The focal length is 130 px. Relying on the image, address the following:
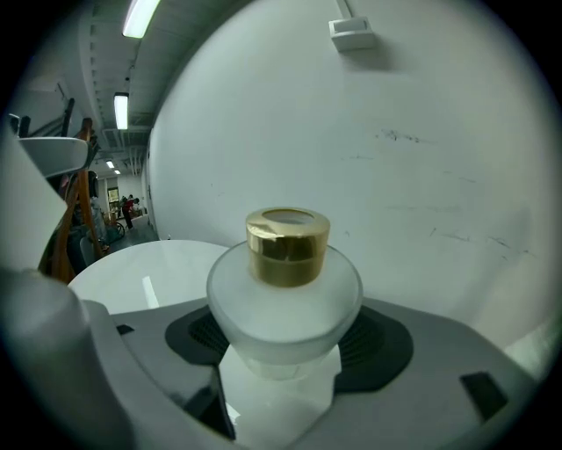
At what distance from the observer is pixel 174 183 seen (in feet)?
2.723

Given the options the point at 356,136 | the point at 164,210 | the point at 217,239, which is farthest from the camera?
the point at 164,210

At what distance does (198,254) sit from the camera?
16.05 inches

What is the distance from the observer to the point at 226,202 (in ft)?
1.491

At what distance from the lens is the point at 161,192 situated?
116.7cm

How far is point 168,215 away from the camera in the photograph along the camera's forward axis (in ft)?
3.419

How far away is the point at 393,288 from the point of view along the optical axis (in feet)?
0.681

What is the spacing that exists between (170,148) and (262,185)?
113.3cm

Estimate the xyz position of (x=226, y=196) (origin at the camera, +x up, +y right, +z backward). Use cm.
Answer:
(10.8, -19.5, -44.7)

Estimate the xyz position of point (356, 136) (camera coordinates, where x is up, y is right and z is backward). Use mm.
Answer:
(163, 136, -193)

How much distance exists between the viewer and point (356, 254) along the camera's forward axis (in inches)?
9.62

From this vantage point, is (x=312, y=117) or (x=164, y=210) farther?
(x=164, y=210)

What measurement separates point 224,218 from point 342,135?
0.456 meters

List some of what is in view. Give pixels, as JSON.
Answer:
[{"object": "bottle", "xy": [284, 302]}, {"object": "gold collar", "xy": [287, 239]}]

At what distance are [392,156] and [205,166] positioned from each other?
0.638 meters

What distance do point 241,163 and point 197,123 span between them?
46.4 cm

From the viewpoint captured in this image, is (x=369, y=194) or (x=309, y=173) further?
(x=309, y=173)

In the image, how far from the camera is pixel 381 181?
19.0 cm
